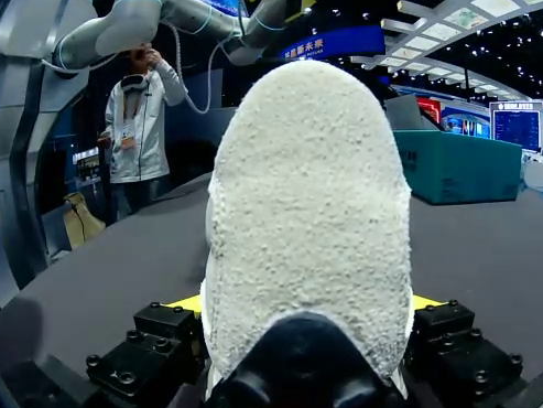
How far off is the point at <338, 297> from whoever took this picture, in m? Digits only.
0.054

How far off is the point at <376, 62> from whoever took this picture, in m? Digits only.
5.391

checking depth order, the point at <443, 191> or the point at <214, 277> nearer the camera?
point at <214, 277>

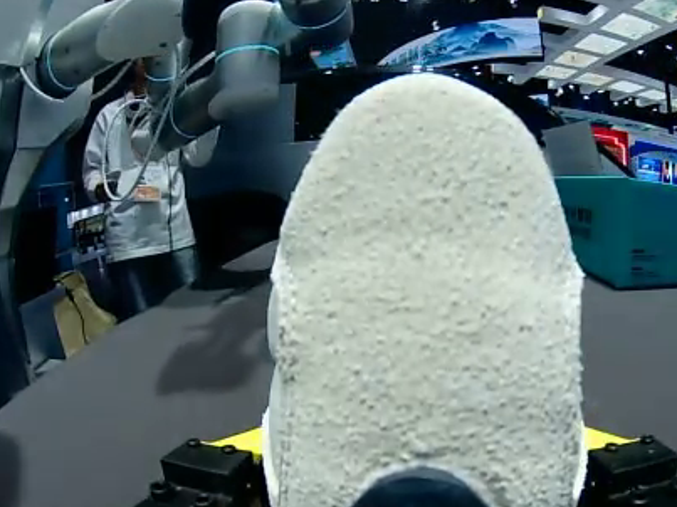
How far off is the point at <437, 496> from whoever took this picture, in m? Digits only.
0.044

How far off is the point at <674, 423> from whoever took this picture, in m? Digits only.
0.107

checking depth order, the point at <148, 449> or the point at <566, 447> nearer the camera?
point at <566, 447>

